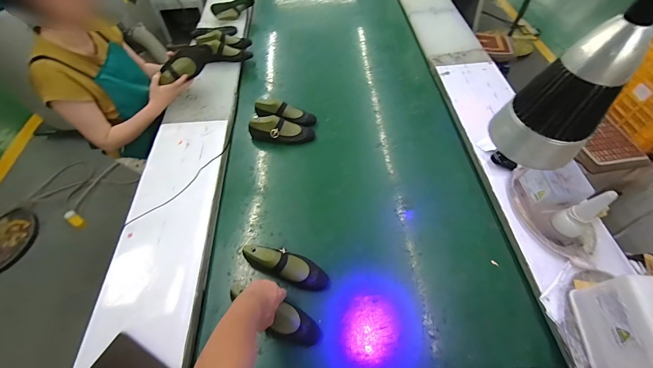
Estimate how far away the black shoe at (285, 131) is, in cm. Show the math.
Edges: (248, 126), (315, 133)
True span across the line of sight ≈ 24.5 cm
Span in the image = √((315 − 248)² + (133 − 126)²) = 67 px
Focal length ≈ 280 px
Depth = focal length × true span ÷ span in the image = 280 × 24.5 ÷ 67 = 102.4 cm
